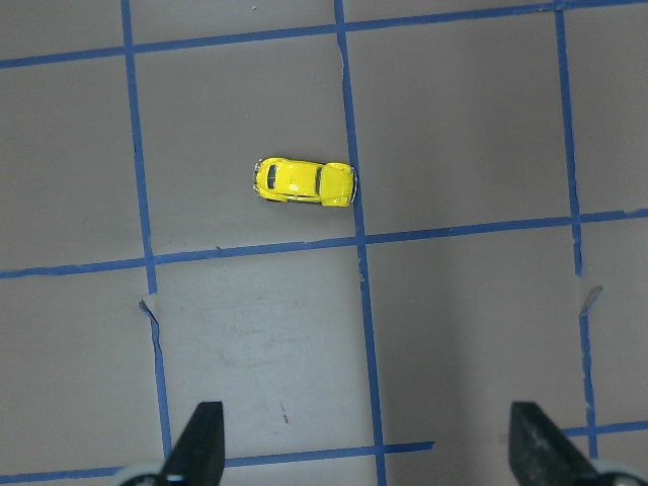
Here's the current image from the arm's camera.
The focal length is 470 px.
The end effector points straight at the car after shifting 6.0 cm to the left and 9.0 cm up.
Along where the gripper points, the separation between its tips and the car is 34.6 cm.
